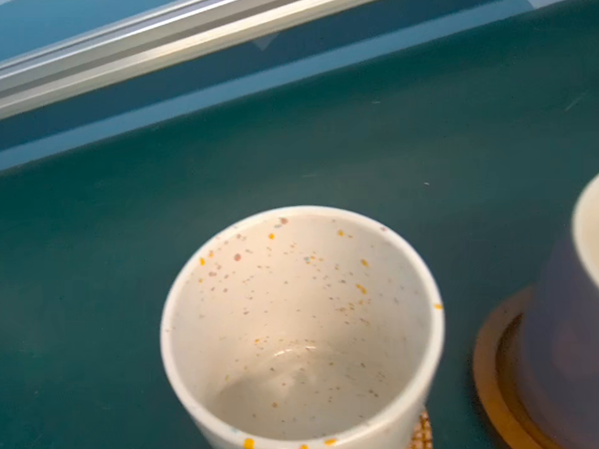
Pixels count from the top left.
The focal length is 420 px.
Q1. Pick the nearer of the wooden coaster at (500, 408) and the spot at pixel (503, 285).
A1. The wooden coaster at (500, 408).

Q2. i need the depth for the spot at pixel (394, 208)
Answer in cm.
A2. About 29.9 cm.

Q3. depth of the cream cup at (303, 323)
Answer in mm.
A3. About 203 mm.

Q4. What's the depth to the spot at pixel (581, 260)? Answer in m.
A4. About 0.148 m.

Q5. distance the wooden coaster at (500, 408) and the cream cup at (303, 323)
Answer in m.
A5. About 0.093 m.

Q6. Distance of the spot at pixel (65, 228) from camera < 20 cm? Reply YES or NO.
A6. NO.

